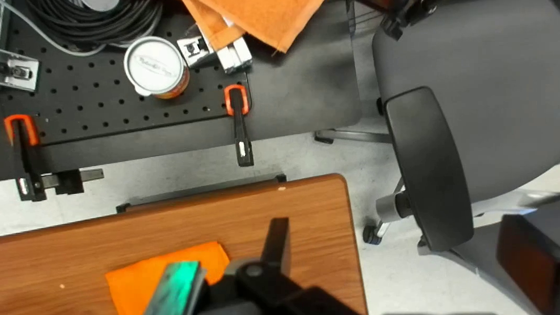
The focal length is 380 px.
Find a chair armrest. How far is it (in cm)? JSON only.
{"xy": [429, 168], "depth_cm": 55.1}
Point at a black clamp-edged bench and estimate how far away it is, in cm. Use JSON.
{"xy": [112, 105], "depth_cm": 50.1}
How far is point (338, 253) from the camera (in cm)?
57.5
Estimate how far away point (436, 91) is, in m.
0.813
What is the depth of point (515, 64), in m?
0.839
